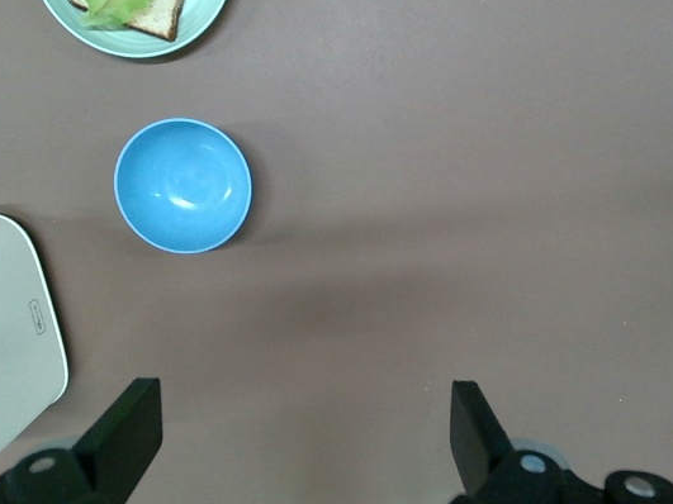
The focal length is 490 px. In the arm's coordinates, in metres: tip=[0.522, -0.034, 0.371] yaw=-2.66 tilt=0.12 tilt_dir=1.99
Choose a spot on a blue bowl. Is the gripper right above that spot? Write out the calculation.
Blue bowl: pixel (181, 177)
Spot straight below the gripper: (332, 191)
Error right in the picture ≈ -0.158 m
Error up in the picture ≈ 0.019 m
Picture right, in the arm's axes = (cos(yaw), sin(yaw)) = (cos(-2.66), sin(-2.66)) = (-0.886, -0.463)
Picture up, in the arm's axes = (-sin(yaw), cos(yaw)) = (0.463, -0.886)
Move = error right × picture right + error up × picture up = -0.158 × (-0.886, -0.463) + 0.019 × (0.463, -0.886) = (0.149, 0.056) m
Goal = tip + move = (0.522, -0.034) + (0.149, 0.056) = (0.671, 0.022) m
Length of the move = √(0.149² + 0.056²) = 0.159 m
Lined up (within 0.02 m)? 0.159 ≥ 0.02, so no
